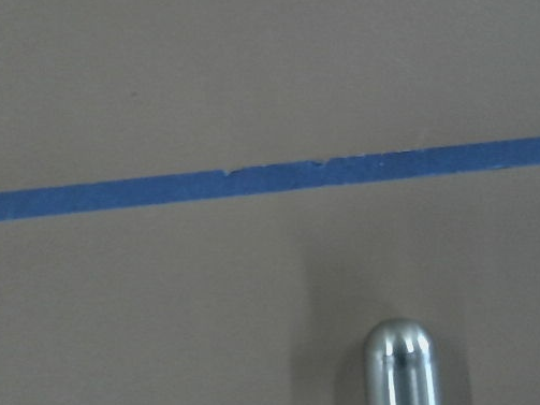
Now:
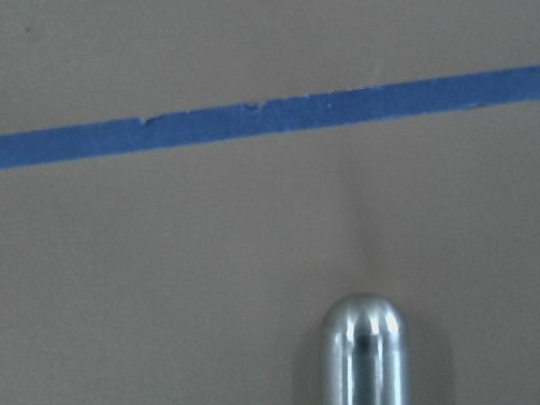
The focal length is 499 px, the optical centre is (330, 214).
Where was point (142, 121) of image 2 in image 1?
[225, 173]
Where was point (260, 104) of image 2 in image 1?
[324, 161]
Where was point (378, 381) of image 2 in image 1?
[415, 392]
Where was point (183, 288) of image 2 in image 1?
[254, 313]
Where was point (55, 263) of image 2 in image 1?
[146, 290]
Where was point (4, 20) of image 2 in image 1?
[113, 86]
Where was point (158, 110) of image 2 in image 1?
[239, 164]
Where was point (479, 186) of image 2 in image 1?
[502, 233]
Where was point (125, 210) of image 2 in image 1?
[208, 246]
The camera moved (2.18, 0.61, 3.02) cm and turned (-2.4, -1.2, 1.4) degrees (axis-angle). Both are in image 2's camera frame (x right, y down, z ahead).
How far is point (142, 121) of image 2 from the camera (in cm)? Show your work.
In image 1: (225, 173)
Lens distortion: small
With the camera's turn undone = (225, 173) rotated by (2.4, 1.2, -1.4) degrees = (234, 155)
Parallax in x = 234 - 142 = 92 px
Pixels from centre = 234 - 330 = -96 px
Depth = (focal length * move right - pixels from centre * move ahead) / parallax = (499 * 2.18 - (-96) * 3.02) / 92 = (1087.82 - (-289.92)) / 92 = 1377.74 / 92 = 15.0 cm
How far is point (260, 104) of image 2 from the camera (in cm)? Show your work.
In image 1: (324, 161)
Lens distortion: small
With the camera's turn undone = (324, 161) rotated by (2.4, 1.2, -1.4) degrees = (333, 140)
Parallax in x = 333 - 260 = 73 px
Pixels from centre = 333 - 330 = 3 px
Depth = (focal length * move right - pixels from centre * move ahead) / parallax = (499 * 2.18 - 3 * 3.02) / 73 = (1087.82 - 9.06) / 73 = 1078.76 / 73 = 14.8 cm
